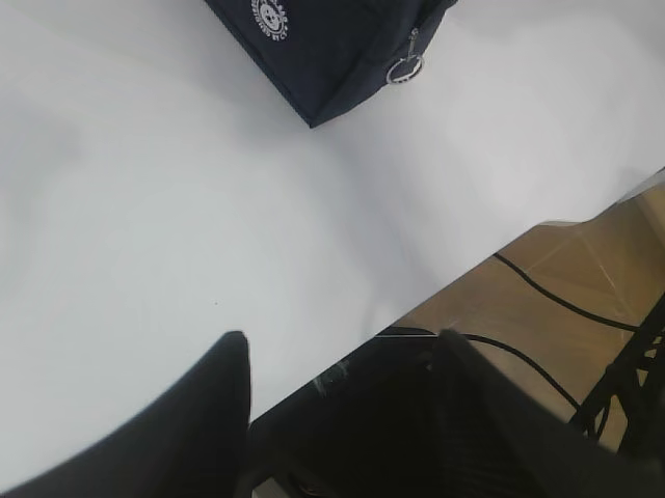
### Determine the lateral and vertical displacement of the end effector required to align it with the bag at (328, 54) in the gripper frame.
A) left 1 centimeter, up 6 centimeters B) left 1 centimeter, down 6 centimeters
A)

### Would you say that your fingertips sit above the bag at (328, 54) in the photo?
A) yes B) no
B)

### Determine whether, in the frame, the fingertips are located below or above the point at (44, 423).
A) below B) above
B)

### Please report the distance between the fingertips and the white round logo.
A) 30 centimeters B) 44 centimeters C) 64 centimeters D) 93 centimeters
A)

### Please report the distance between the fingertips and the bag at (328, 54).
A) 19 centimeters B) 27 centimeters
B)

